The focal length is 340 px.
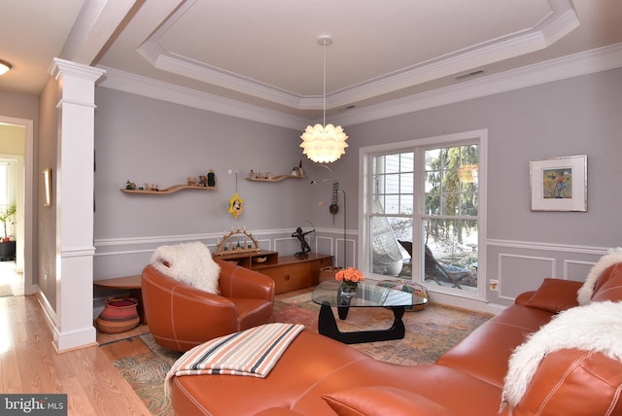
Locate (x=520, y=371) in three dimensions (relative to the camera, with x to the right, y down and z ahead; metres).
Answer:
(0.64, 0.50, 1.05)

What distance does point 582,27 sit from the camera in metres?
2.80

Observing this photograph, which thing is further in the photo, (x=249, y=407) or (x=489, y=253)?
(x=489, y=253)

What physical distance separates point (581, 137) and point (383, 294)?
7.96 feet

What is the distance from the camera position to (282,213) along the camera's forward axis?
5.38 meters

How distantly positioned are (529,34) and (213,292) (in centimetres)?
366

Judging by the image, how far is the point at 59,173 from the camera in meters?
2.92

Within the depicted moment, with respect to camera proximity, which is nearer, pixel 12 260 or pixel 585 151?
pixel 585 151

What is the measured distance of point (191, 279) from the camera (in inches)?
112

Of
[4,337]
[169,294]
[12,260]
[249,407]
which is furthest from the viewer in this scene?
[12,260]

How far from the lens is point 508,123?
373 centimetres

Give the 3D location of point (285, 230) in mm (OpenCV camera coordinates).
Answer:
(-407, 361, 5418)

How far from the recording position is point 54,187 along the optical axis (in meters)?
3.31

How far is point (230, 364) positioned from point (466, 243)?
342cm

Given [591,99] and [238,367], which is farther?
[591,99]

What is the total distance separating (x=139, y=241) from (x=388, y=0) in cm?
347

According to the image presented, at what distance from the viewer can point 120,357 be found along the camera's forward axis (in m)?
2.76

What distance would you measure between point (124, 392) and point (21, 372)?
0.88 m

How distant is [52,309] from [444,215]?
14.5ft

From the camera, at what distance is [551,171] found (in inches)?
135

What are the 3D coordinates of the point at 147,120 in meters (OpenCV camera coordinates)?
(-1.90, -1.02, 3.98)

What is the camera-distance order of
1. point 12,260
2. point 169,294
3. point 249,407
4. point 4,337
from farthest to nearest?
point 12,260, point 4,337, point 169,294, point 249,407

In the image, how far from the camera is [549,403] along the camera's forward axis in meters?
0.88
